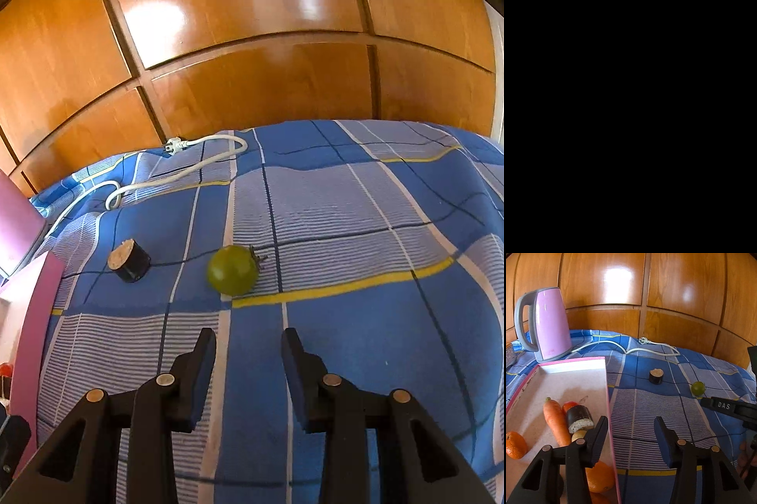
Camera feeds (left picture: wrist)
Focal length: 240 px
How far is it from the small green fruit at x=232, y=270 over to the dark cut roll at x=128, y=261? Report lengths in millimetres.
96 millimetres
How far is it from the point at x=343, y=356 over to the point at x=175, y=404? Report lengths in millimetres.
89 millimetres
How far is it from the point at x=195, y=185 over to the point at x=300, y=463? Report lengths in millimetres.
273 millimetres
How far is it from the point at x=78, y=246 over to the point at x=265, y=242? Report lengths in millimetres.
240 millimetres
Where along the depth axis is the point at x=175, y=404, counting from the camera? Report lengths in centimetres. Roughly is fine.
7 centimetres
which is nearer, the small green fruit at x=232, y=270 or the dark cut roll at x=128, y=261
the small green fruit
